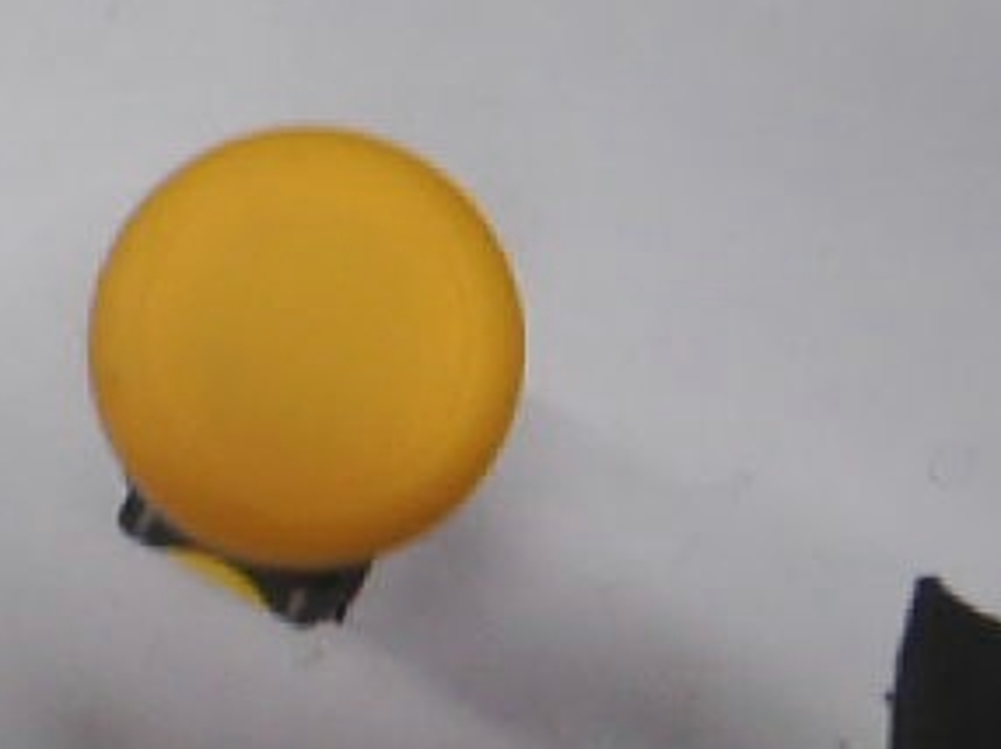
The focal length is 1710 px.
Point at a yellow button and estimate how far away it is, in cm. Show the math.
Pixel: (309, 313)
Edges: (308, 131), (308, 565)
Size in pixels = 565 - 131 = 434 px
Real size ≈ 3.9 cm
Distance from the camera = focal length × real size / size in pixels = 1710 × 3.9 / 434 = 15.4 cm
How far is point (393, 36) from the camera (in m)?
0.233
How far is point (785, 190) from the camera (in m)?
0.230
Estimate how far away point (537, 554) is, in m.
0.219
